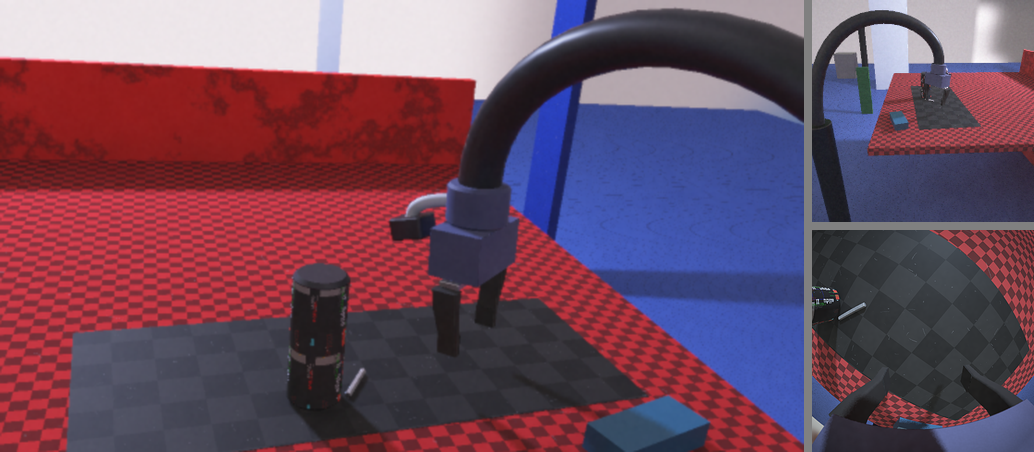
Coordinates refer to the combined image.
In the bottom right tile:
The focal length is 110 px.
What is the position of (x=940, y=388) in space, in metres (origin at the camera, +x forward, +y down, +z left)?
(0.167, 0.078, -0.031)

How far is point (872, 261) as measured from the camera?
10.3 cm

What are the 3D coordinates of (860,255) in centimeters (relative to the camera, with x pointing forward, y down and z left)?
(9.7, -12.1, 8.4)

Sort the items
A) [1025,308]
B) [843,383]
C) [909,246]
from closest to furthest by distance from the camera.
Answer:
[909,246] < [1025,308] < [843,383]

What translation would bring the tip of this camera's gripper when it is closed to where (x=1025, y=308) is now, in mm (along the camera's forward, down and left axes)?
(15, -96, -185)

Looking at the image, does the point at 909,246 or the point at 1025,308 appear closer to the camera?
the point at 909,246

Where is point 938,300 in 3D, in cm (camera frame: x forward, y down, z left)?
(12.5, -4.9, -1.9)

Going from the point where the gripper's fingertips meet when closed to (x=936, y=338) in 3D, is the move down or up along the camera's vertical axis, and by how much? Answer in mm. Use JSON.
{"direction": "up", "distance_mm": 42}

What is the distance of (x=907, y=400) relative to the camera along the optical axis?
175 mm

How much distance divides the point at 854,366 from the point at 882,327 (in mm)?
88

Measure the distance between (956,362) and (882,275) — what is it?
0.158m

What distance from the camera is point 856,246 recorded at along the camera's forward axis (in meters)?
0.091

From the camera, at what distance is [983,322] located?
13.4 centimetres

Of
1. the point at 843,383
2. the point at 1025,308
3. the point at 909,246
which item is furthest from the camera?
the point at 843,383

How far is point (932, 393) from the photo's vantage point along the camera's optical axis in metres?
0.171

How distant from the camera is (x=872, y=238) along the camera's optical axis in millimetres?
90

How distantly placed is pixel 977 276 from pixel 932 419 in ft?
0.931

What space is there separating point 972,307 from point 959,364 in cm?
8.4

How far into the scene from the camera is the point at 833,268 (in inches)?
3.84

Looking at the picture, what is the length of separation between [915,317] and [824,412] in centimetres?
280.4

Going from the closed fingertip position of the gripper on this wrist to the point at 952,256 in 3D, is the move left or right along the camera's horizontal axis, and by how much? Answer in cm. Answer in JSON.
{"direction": "right", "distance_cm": 3.6}

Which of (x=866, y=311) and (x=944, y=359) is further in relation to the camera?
(x=944, y=359)

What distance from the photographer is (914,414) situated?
0.192 m

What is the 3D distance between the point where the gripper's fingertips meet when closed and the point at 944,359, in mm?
48

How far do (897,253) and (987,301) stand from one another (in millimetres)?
136

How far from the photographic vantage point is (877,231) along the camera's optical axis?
0.281 ft
